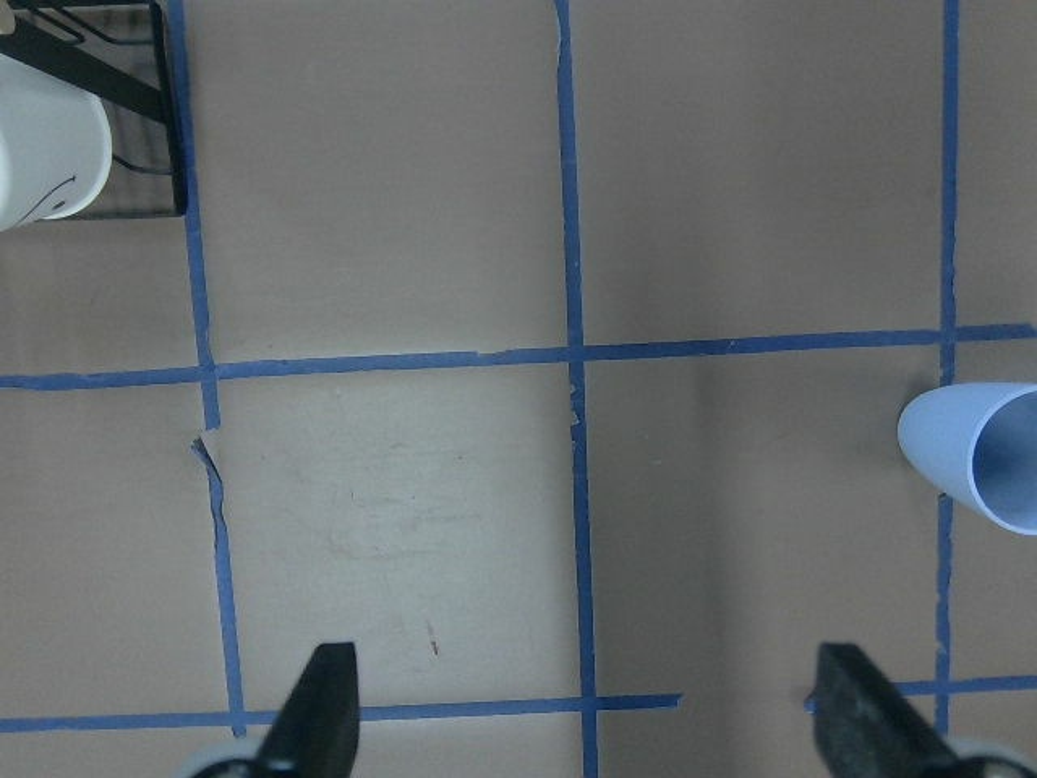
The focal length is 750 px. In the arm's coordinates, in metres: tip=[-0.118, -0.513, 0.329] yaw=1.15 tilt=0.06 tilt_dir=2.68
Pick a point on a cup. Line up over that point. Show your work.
Cup: at (966, 436)
Where the gripper would land: (545, 452)
Offset right in the image ≈ 0.219 m
Offset up in the image ≈ 0.017 m
Image right, in the arm's axes = (cos(yaw), sin(yaw)) = (cos(1.15), sin(1.15)) = (0.408, 0.913)
Image up, in the arm's axes = (-sin(yaw), cos(yaw)) = (-0.913, 0.408)
Move = offset right * image right + offset up * image up = 0.219 * (0.408, 0.913) + 0.017 * (-0.913, 0.408) = (0.074, 0.207) m
Target = tip + move = (-0.118, -0.513) + (0.074, 0.207) = (-0.044, -0.306) m
Distance to move = sqrt(0.074^2 + 0.207^2) = 0.220 m
Lined up before the move (within 0.02 m)? 0.220 >= 0.02, so no
